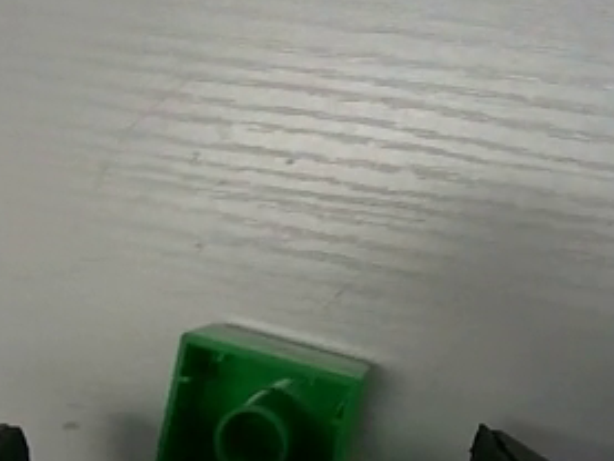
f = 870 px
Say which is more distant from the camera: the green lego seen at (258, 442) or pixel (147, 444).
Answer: Pixel (147, 444) is further away.
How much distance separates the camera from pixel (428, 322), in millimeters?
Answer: It's 164 mm away.
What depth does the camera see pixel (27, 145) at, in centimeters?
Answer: Close to 17.9 cm.
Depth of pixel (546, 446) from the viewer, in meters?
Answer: Approximately 0.160 m.
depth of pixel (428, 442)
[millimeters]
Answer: I'd estimate 164 mm.
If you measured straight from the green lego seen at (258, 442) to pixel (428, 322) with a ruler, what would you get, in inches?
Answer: Somewhere around 1.6 in.
